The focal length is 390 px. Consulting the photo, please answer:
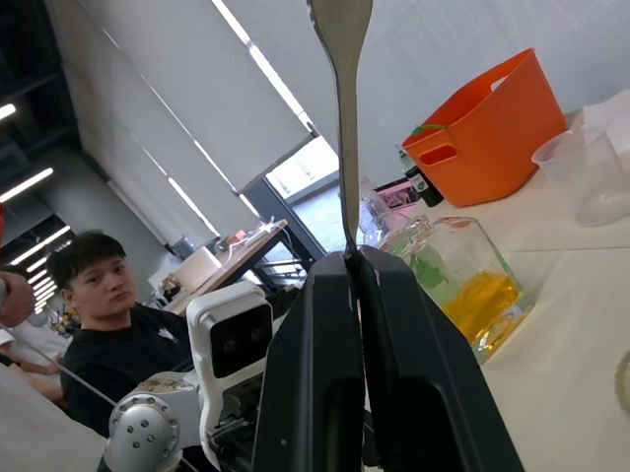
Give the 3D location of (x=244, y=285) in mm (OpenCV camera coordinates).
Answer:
(-44, 31, 242)

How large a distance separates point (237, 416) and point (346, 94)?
0.197 meters

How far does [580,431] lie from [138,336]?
1033mm

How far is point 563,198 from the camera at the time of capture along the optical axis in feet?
1.407

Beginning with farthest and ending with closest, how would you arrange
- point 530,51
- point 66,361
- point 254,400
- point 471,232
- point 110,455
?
1. point 66,361
2. point 530,51
3. point 471,232
4. point 110,455
5. point 254,400

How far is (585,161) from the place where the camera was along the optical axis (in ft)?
1.294

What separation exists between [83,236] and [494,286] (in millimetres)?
1007

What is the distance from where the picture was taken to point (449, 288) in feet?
1.192

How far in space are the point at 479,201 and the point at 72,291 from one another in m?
0.970

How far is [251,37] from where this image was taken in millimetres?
1348

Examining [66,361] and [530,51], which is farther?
[66,361]

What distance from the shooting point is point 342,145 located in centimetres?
8.4

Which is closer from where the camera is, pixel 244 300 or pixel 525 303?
pixel 244 300

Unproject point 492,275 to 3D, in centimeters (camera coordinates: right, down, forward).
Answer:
(17.1, 3.8, 37.1)

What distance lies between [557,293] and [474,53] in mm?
686

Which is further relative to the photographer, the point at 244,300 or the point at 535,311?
the point at 535,311

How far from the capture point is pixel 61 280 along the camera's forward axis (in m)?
0.968

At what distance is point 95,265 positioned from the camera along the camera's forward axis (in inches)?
38.59

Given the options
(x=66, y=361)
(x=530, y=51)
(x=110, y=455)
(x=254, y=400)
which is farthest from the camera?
(x=66, y=361)

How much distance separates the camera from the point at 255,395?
0.225 m

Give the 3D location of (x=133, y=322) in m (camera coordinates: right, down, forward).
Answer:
(-0.506, 0.242, 1.073)

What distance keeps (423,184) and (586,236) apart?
36.6cm

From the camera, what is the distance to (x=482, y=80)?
689 mm
